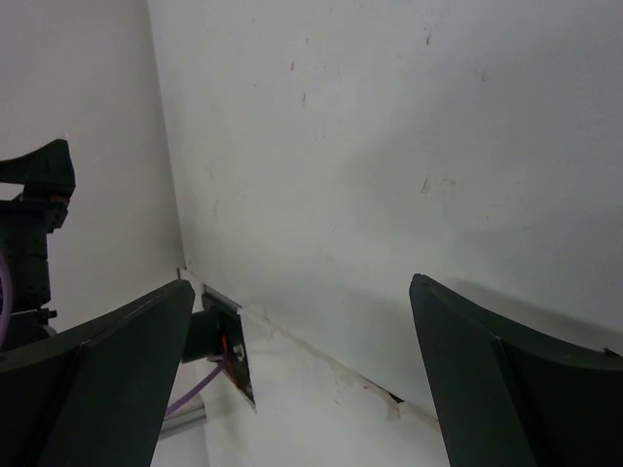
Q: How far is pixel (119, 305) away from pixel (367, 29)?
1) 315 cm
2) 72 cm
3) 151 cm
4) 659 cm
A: 2
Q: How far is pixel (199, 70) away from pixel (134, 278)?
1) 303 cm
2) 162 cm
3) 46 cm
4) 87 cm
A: 3
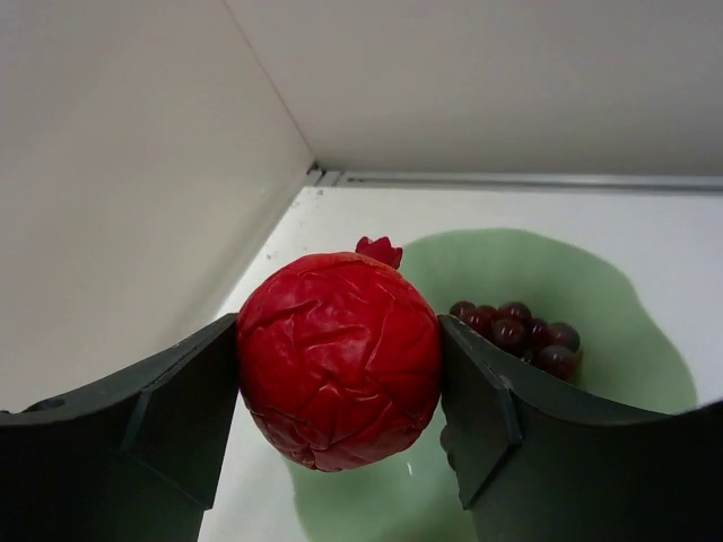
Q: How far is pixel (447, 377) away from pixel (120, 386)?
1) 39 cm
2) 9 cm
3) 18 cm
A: 2
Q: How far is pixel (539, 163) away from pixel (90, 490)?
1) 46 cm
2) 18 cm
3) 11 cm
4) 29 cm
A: 1
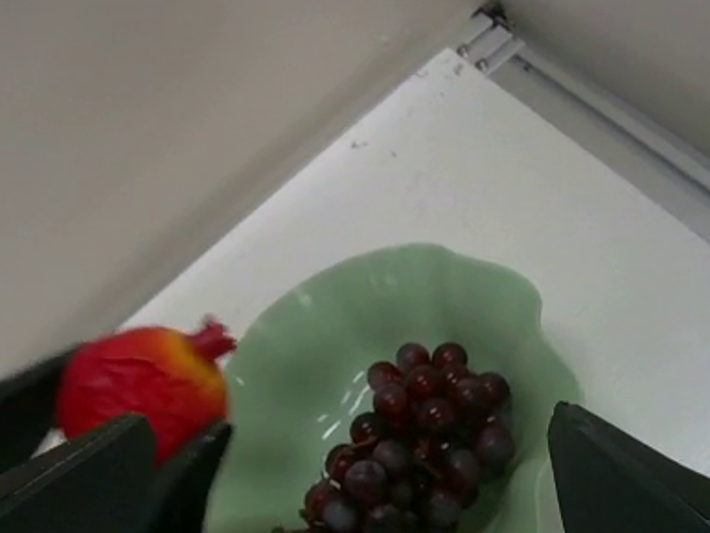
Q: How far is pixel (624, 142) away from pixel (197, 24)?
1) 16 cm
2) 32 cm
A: 2
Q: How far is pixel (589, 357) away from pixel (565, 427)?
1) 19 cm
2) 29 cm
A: 2
